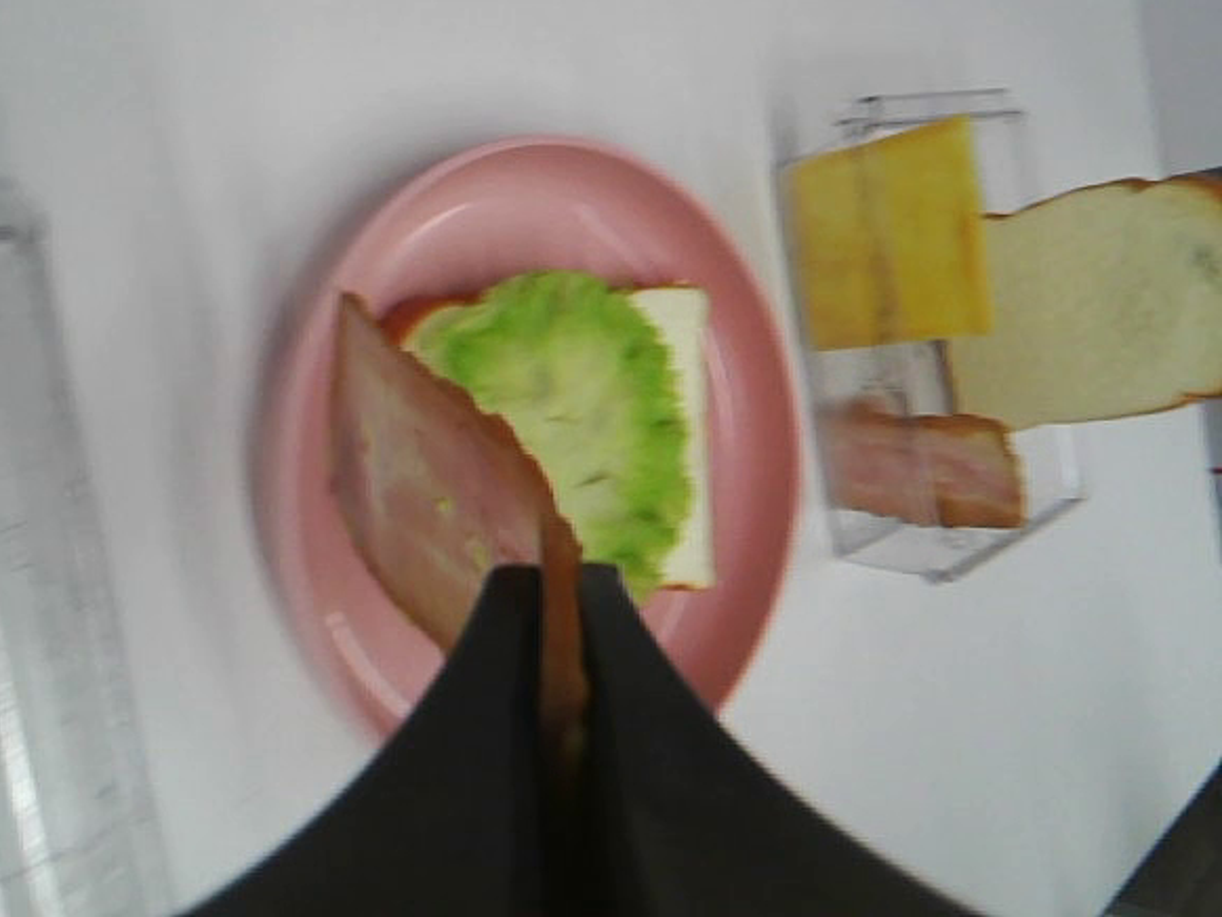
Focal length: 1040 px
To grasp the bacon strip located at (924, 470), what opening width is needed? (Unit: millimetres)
Just about 43mm.
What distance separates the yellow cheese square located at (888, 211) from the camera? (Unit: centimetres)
Roughly 40.1cm.
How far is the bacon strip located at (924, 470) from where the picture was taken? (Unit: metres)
I'd say 0.406m.
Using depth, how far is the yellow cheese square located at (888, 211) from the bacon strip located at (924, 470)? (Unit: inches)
I'd say 4.0in.
